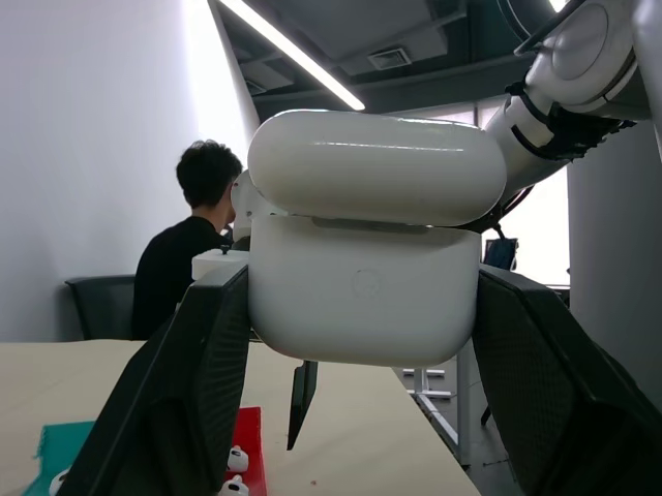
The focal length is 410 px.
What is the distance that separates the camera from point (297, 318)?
0.085 m

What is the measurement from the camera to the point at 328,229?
86 millimetres

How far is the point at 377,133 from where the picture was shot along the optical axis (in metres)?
0.076

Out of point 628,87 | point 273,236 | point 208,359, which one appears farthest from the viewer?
point 628,87

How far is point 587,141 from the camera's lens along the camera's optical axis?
0.958ft

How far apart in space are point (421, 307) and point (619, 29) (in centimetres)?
24.9

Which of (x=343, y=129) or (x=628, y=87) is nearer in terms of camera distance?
(x=343, y=129)

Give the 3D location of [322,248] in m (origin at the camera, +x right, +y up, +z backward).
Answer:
(-0.002, 0.000, -0.086)

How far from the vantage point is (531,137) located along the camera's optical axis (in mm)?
307

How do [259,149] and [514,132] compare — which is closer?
[259,149]

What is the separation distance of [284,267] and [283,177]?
0.020 m

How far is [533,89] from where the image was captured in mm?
296

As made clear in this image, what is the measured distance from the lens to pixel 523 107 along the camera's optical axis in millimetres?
306

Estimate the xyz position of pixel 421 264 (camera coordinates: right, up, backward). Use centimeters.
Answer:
(1.9, -0.3, -8.5)

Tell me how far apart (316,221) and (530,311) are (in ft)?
0.146

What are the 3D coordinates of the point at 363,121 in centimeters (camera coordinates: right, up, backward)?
(0.6, 2.4, -7.8)

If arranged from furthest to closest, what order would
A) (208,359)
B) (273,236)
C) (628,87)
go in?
1. (628,87)
2. (273,236)
3. (208,359)

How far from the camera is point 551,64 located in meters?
0.275

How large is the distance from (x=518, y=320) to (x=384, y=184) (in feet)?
0.114

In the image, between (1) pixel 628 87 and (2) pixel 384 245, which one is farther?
(1) pixel 628 87

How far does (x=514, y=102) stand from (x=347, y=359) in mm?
301

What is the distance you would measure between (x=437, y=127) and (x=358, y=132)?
1.5cm

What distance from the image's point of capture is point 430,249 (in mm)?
85
